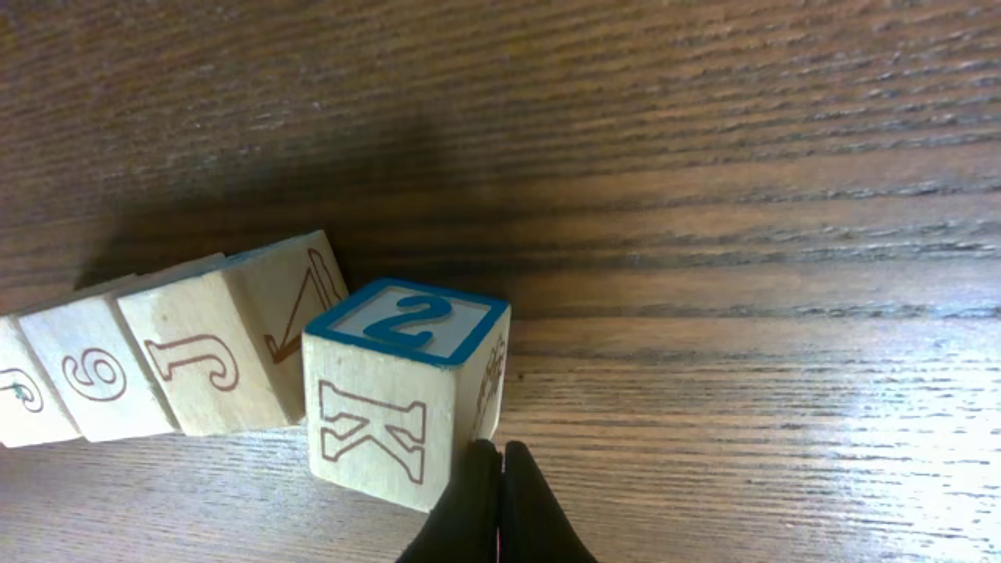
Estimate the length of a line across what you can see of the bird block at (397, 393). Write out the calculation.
True size ≈ 4.0 cm
Edges: (377, 496), (419, 284)
Size in pixels = √((419 − 377)² + (496 − 284)²) = 216 px
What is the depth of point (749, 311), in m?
0.091
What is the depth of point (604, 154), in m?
0.090
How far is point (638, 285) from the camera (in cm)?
9.5
